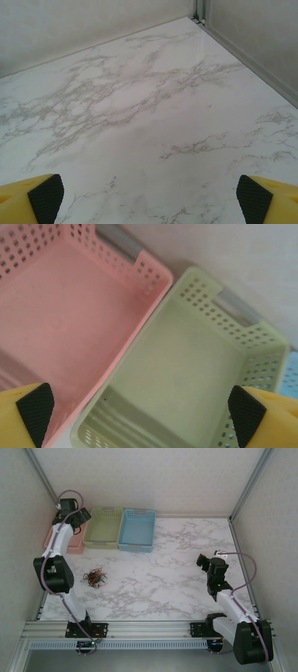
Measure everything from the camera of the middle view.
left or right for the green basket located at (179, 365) Right.
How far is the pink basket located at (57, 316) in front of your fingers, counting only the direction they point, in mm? 205 millimetres.
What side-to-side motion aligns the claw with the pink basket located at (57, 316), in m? 0.134 metres to the left.
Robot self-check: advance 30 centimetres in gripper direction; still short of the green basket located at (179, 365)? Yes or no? No.
